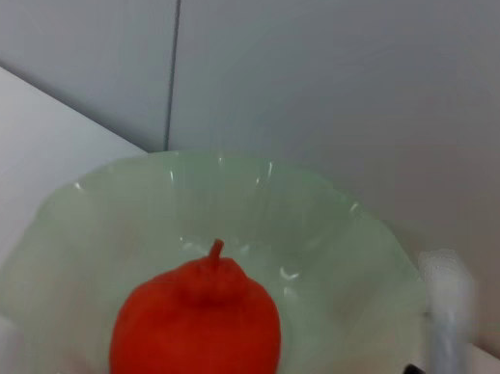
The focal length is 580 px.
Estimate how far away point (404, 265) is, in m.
0.336
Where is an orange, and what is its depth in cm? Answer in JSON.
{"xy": [195, 319], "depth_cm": 26.7}
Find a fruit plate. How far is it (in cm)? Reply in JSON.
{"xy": [334, 240], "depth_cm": 36.7}
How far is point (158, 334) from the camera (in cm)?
26.5
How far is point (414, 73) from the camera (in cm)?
33.6
